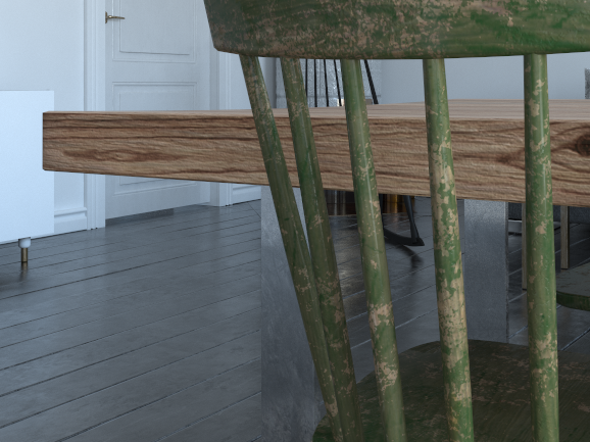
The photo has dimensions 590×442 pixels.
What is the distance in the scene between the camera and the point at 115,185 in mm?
5116

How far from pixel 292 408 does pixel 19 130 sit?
296 centimetres

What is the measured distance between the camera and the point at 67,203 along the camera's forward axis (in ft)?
15.7

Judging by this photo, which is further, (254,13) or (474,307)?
(474,307)

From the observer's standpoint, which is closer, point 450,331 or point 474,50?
point 474,50

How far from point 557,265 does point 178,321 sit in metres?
1.62

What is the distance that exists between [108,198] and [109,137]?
4.24m

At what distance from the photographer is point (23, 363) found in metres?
2.59

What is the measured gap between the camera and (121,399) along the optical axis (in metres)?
2.28

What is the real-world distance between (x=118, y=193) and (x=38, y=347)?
2.47 m

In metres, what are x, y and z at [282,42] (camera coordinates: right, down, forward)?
(-0.01, -0.13, 0.65)

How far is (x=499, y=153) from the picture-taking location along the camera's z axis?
0.67 m

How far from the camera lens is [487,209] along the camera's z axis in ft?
5.27

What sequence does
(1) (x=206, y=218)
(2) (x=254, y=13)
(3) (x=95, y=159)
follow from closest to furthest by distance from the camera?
(2) (x=254, y=13)
(3) (x=95, y=159)
(1) (x=206, y=218)

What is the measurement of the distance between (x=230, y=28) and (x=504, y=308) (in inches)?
41.3

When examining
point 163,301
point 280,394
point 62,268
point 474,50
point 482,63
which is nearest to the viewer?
point 474,50

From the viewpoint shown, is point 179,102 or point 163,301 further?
point 179,102

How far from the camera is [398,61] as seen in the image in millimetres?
6040

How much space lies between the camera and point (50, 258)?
408 cm

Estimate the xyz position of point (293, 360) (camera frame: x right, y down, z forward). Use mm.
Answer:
(0, 168, 1145)

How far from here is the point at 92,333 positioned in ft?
9.41

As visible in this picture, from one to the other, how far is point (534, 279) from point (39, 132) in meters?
3.56

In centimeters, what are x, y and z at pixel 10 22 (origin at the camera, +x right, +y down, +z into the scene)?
(-137, -96, 438)
